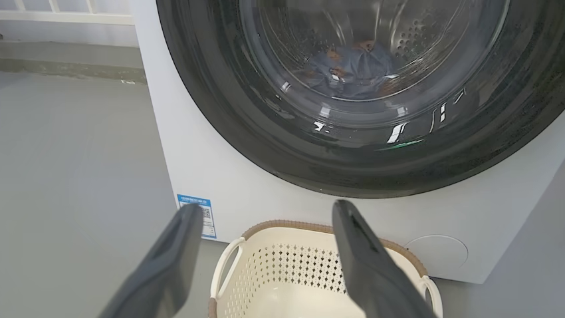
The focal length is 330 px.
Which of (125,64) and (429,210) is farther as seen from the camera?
(125,64)

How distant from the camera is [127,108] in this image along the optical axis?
1.09m

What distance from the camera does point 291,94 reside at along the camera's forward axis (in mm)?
441

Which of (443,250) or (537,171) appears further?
(443,250)

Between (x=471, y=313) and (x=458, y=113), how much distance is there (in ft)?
1.21

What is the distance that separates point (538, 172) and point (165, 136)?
0.52 m

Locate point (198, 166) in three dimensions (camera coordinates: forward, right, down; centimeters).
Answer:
(53.1, -13.9, 1.3)

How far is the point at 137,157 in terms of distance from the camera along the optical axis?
870mm

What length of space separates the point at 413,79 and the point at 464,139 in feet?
0.32

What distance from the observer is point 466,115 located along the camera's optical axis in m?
0.36

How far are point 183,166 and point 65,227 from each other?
0.36 metres

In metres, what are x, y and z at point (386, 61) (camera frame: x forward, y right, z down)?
(0.412, 0.131, -0.124)

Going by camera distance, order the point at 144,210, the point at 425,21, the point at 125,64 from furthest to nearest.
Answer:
1. the point at 125,64
2. the point at 144,210
3. the point at 425,21

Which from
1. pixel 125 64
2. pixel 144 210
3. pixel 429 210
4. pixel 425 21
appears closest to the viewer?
pixel 425 21

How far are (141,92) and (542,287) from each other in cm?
124.9

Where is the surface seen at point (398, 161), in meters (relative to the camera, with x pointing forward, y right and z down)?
(0.405, 0.143, 0.004)

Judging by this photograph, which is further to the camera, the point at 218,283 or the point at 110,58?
the point at 110,58

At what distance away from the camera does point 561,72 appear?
302 mm

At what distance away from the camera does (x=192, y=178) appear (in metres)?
0.55

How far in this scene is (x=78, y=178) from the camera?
802 millimetres

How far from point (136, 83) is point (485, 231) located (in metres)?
1.21

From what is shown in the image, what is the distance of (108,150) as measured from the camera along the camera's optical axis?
0.90m

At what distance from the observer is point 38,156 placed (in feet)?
2.86
